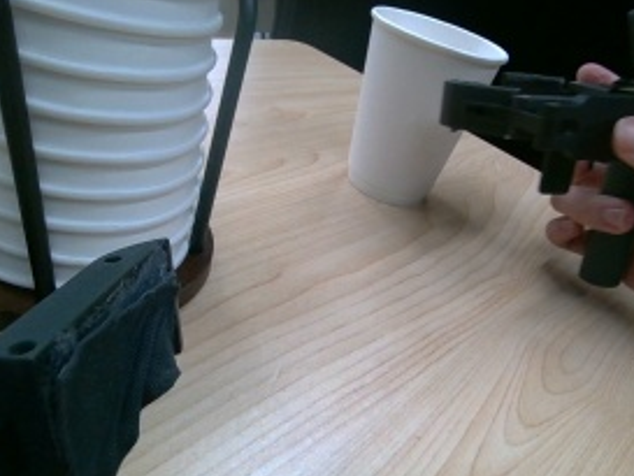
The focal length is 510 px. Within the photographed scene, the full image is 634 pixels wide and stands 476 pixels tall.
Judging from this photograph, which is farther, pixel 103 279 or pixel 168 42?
pixel 168 42

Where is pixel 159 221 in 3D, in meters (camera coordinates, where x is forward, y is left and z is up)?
(0.199, 0.060, 0.006)

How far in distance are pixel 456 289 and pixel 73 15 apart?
0.715 ft

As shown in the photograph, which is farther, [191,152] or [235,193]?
[235,193]

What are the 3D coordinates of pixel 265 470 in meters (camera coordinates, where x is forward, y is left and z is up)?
(0.169, 0.017, -0.078)

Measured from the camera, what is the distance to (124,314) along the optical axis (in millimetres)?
75

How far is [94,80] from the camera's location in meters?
0.16

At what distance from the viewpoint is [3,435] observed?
63mm

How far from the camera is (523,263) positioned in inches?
12.67

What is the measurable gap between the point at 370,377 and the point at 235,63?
13.6 centimetres

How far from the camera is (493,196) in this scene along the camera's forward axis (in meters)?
0.40

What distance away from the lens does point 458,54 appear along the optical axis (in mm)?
275

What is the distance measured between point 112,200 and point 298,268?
10.6 centimetres

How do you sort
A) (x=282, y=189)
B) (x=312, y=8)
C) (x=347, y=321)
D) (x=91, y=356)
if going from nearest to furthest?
(x=91, y=356) < (x=347, y=321) < (x=282, y=189) < (x=312, y=8)

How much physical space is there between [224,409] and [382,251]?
0.14m

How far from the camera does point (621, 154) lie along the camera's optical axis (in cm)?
21.7

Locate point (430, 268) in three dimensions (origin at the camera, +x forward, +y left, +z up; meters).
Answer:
(0.291, -0.067, -0.018)

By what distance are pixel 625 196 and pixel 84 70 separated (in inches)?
9.97

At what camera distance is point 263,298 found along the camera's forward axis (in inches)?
9.41

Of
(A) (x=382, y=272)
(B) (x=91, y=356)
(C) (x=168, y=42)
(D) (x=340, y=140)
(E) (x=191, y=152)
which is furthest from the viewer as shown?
(D) (x=340, y=140)

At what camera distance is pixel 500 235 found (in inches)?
13.67

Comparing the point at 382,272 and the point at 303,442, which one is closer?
the point at 303,442

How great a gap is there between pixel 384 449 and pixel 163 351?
12.5 cm
